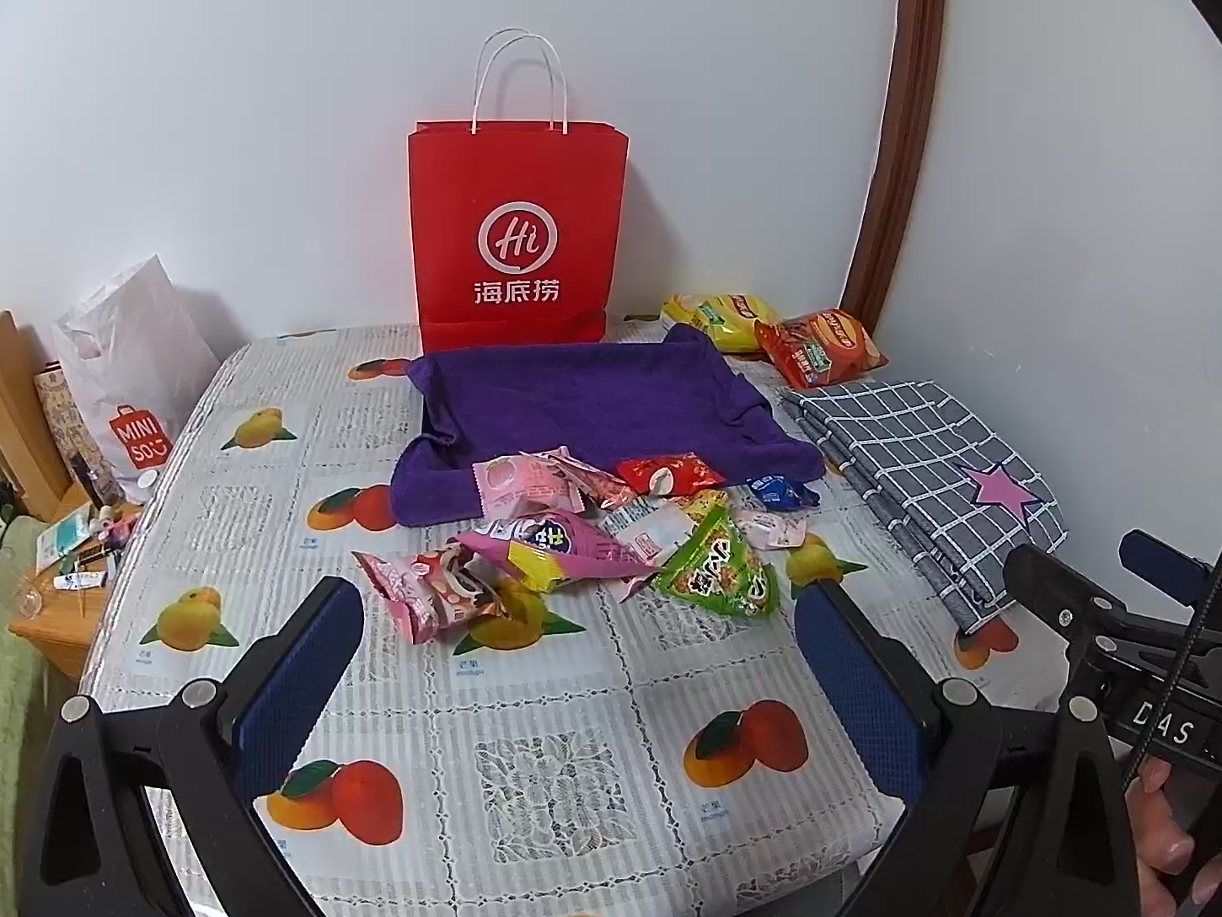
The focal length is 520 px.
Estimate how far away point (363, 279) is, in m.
0.62
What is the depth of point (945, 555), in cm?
35.6
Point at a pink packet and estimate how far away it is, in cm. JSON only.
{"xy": [516, 485], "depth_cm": 37.2}
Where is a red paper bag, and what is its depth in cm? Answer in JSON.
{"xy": [516, 207], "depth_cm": 49.7}
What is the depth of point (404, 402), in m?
0.52
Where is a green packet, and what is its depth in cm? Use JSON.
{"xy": [717, 572], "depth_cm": 32.8}
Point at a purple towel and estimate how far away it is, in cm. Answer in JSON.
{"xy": [614, 401], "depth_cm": 54.2}
